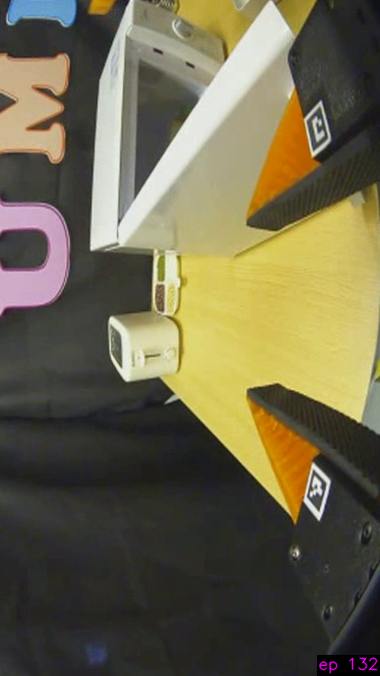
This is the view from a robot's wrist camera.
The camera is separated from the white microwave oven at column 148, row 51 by 32.4 cm.
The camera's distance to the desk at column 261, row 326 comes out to 48.3 cm.
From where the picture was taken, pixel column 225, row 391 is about 59.1 cm away.
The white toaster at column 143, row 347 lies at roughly 67.7 cm from the camera.
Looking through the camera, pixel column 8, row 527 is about 47.7 cm away.
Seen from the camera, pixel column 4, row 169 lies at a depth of 57.4 cm.
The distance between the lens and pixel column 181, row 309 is 76.1 cm.
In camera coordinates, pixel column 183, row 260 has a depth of 73.6 cm.
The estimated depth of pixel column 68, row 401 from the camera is 80.1 cm.
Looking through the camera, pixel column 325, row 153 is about 7.4 cm away.
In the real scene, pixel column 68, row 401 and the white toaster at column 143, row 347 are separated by 33.5 cm, point to point.
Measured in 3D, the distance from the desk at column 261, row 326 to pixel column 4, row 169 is 77.1 cm.
